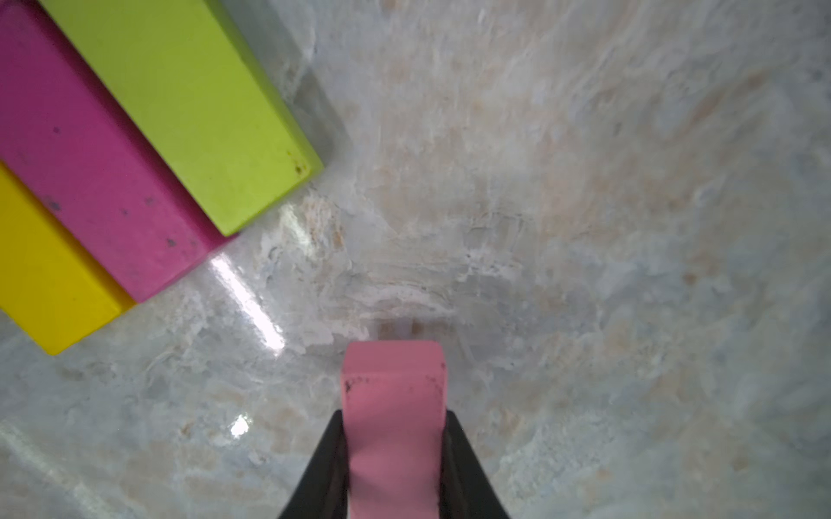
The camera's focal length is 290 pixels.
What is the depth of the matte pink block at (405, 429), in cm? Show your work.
Physical span ≈ 2.8 cm
Edges: (344, 429), (442, 429)
Apparent span = 442 − 344 = 98 px
Depth = focal length × physical span / apparent span = 290 × 2.8 / 98 = 8.3 cm
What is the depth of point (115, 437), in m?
0.11
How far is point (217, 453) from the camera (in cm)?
11.7
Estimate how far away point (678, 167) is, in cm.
9.0
